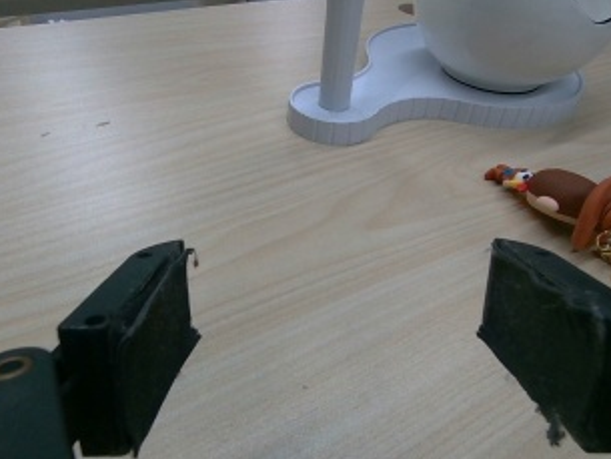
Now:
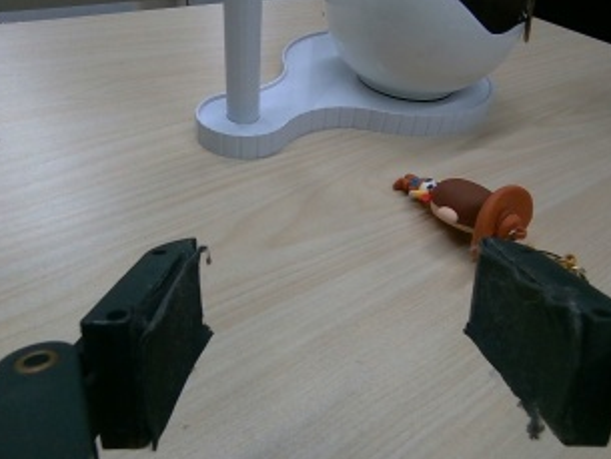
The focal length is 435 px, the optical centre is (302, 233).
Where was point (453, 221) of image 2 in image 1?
[552, 211]
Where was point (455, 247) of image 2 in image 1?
[552, 237]
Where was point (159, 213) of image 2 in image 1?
[260, 193]
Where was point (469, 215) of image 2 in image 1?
[572, 205]
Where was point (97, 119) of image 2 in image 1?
[193, 105]
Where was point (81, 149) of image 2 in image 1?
[182, 132]
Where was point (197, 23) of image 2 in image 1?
[276, 16]
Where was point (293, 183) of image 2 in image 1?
[385, 169]
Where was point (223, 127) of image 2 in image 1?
[316, 113]
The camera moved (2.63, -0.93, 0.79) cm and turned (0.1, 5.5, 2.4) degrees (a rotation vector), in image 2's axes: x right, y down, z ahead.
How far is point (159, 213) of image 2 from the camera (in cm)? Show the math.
Same point in image 1: (260, 193)
Lens distortion: small
Corrected for the turn = (260, 193) rotated by (-0.1, -5.5, -2.4) degrees = (216, 196)
Parallax in x = 216 - 159 = 57 px
Pixels from centre = 216 - 302 = -86 px
Depth = (focal length * move right - pixels from centre * move ahead) / parallax = (435 * 2.63 - (-86) * 0.79) / 57 = (1144.05 - (-67.94)) / 57 = 1211.99 / 57 = 21.3 cm
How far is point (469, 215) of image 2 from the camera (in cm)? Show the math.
Same point in image 1: (572, 205)
Lens distortion: small
Corrected for the turn = (572, 205) rotated by (-0.1, -5.5, -2.4) degrees = (516, 197)
Parallax in x = 516 - 469 = 47 px
Pixels from centre = 516 - 302 = 214 px
Depth = (focal length * move right - pixels from centre * move ahead) / parallax = (435 * 2.63 - 214 * 0.79) / 47 = (1144.05 - 169.06) / 47 = 974.99 / 47 = 20.7 cm
